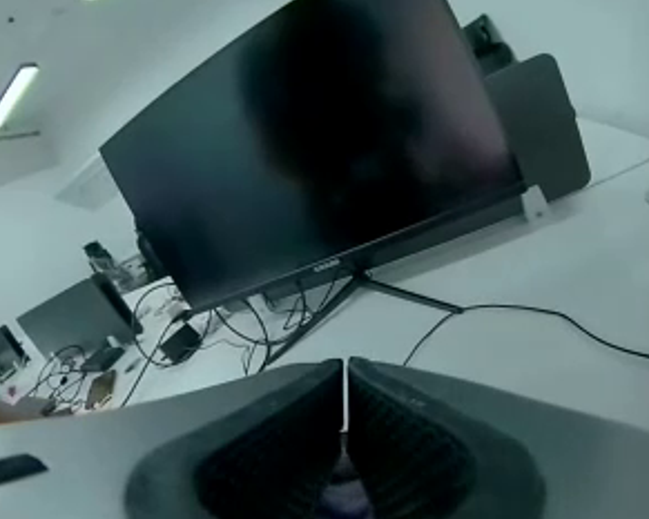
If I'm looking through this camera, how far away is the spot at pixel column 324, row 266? 0.52 meters, roughly.
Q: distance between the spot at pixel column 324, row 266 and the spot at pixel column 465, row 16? It's about 1.71 meters.
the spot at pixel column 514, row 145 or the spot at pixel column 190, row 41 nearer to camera That's the spot at pixel column 514, row 145.
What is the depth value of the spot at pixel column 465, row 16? I'd say 1.39 meters.
